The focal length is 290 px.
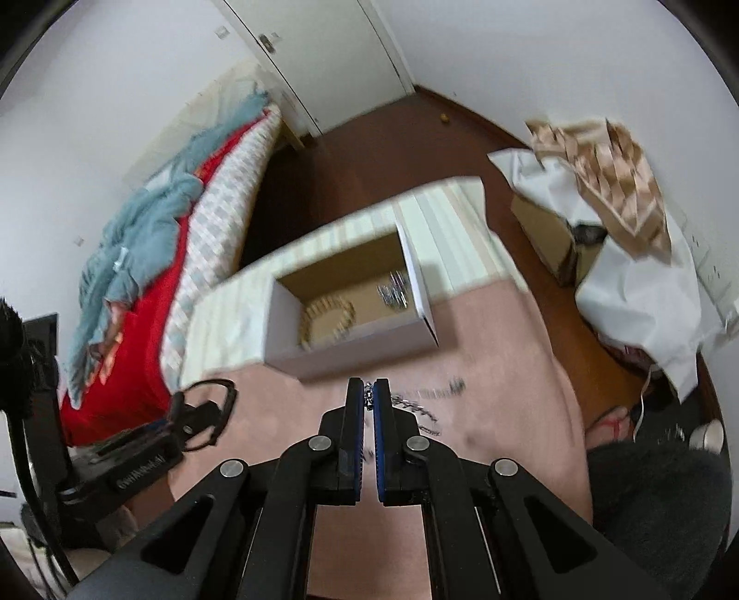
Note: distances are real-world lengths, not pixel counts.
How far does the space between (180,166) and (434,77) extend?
1.911 m

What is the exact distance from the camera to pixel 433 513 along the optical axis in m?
0.052

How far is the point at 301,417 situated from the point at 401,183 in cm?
116.1

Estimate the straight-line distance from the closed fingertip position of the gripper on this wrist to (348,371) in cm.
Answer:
19.9

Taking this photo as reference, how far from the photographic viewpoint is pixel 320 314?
1.258 feet

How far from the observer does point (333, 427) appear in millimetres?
93

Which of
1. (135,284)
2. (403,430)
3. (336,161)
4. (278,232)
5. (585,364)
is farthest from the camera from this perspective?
(336,161)

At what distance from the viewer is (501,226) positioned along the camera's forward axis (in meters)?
0.865

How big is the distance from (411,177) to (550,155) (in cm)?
71.0

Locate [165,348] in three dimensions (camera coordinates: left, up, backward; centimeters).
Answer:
(41.7, -7.1, -47.9)

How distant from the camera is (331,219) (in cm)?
127.8

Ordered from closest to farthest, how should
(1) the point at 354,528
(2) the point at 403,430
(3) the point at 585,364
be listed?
1. (2) the point at 403,430
2. (1) the point at 354,528
3. (3) the point at 585,364

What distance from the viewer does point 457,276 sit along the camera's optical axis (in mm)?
324

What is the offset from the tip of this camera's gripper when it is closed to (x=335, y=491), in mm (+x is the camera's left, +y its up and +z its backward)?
(10, -12, 63)

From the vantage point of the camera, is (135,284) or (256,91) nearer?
(135,284)

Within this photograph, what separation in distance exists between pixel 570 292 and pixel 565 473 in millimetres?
655

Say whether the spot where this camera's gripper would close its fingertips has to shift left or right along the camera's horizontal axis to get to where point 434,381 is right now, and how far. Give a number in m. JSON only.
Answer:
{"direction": "right", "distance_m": 0.066}

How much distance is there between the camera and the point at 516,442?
0.213 meters

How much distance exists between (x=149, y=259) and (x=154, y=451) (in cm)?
78.1

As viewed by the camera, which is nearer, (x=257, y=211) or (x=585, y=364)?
(x=585, y=364)

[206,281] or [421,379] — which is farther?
[206,281]

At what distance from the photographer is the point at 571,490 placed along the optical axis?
0.166 m

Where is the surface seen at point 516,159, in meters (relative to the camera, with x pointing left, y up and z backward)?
(-0.450, 0.464, -0.683)

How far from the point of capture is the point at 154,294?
0.592 metres

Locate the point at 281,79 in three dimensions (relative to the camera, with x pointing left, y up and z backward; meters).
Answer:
(0.649, 1.762, -1.528)

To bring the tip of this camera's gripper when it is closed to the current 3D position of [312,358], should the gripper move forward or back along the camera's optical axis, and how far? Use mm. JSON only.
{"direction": "forward", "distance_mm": 163}

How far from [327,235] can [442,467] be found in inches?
17.49
